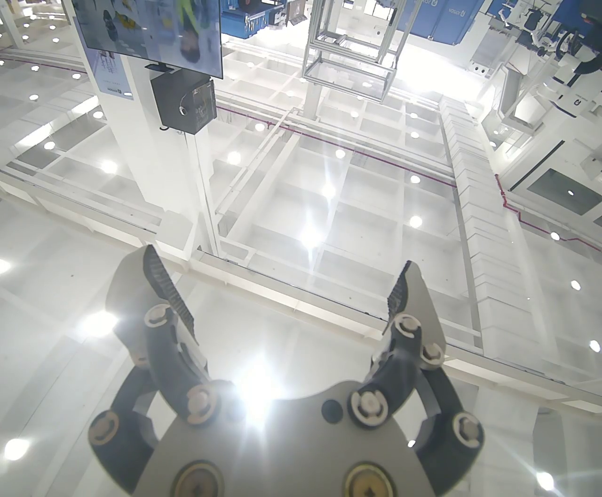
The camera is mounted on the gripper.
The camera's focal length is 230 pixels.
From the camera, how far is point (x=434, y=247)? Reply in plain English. The distance between the camera and point (x=434, y=247) comes out to 3.60 m.
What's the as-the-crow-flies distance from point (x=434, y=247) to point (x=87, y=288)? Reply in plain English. The vector from point (x=434, y=247) to point (x=87, y=288) has a length of 5.12 m.
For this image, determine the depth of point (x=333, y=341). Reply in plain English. The camera is separated from point (x=333, y=341) by 3.00 m.
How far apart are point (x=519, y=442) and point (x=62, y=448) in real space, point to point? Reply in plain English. In the real scene, point (x=519, y=442) and point (x=62, y=448) are separated by 4.86 m, point to point.
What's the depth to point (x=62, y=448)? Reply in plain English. Measured from the camera, point (x=62, y=448) is 1.95 m away.
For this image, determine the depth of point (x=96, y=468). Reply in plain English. The distance from the camera to point (x=96, y=468) is 2.01 m.
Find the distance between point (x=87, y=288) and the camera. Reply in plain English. The image puts point (x=87, y=288) at a depth of 2.85 m.
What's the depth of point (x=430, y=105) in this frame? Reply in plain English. The z-distance from the camera to point (x=430, y=105) is 5.83 m.
